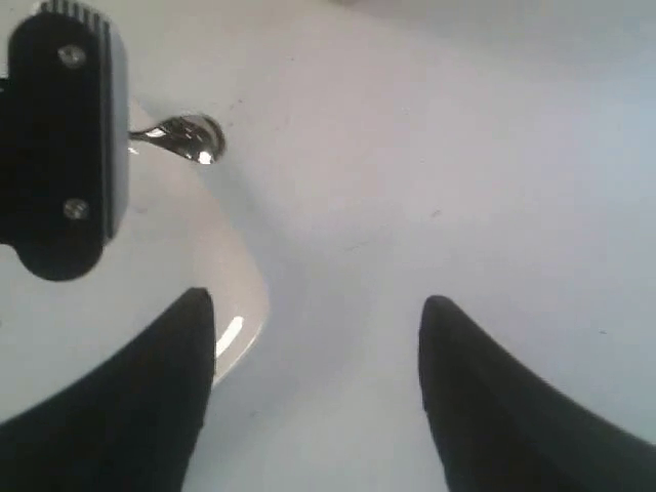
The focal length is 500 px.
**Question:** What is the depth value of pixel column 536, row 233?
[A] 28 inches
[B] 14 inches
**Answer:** B

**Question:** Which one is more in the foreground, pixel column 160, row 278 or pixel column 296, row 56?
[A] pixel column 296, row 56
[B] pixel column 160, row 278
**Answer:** B

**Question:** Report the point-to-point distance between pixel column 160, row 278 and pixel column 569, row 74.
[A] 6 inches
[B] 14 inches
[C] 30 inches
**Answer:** B

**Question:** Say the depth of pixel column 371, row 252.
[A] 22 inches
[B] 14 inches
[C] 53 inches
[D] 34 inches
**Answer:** B

